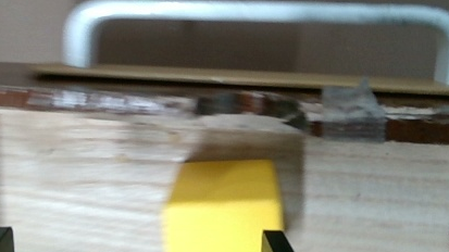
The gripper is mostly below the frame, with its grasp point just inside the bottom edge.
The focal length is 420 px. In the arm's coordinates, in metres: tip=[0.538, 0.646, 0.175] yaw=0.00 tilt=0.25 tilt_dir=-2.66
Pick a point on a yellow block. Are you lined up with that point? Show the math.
Yellow block: pixel (219, 210)
Going straight down, the gripper lands at: (172, 176)
Error right in the picture ≈ 0.027 m
Error up in the picture ≈ 0.003 m
Picture right, in the arm's axes = (cos(yaw), sin(yaw)) = (cos(0.00), sin(0.00)) = (1.000, 0.000)
Picture up, in the arm's axes = (-sin(yaw), cos(yaw)) = (0.000, 1.000)
Move = error right * picture right + error up * picture up = 0.027 * (1.000, 0.000) + 0.003 * (0.000, 1.000) = (0.027, 0.003) m
Target = tip + move = (0.538, 0.646) + (0.027, 0.003) = (0.565, 0.649) m
Length of the move = sqrt(0.027^2 + 0.003^2) = 0.027 m
Lined up (within 0.02 m)? 0.027 >= 0.02, so no
